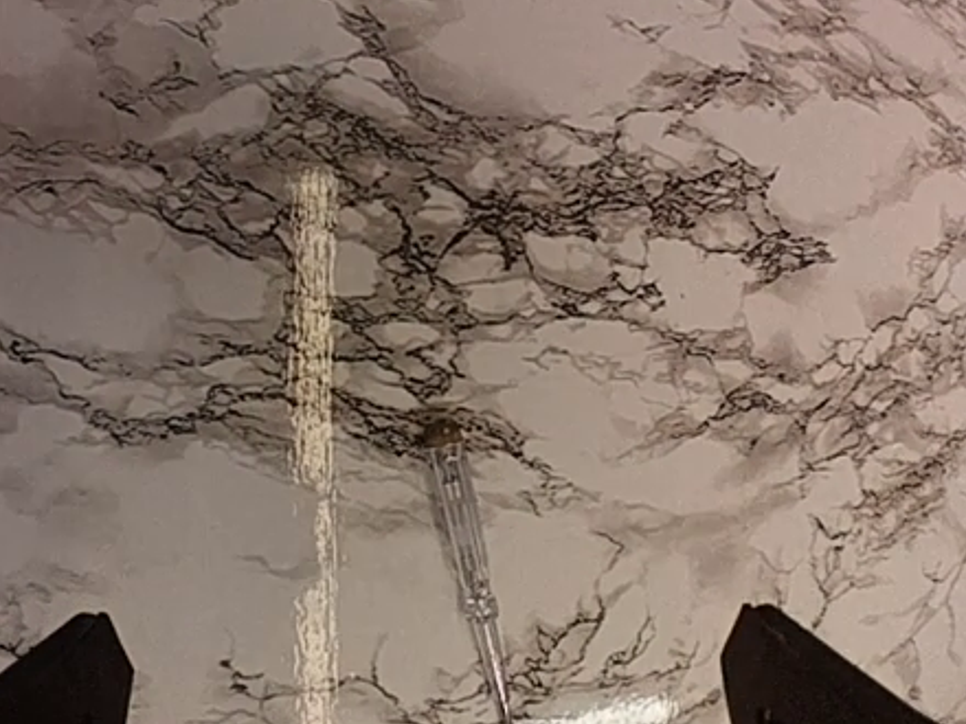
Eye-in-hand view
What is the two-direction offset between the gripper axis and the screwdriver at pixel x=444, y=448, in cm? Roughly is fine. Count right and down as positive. (1, 7)
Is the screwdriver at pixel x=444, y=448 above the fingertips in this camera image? yes
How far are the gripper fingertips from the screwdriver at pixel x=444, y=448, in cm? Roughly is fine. 16
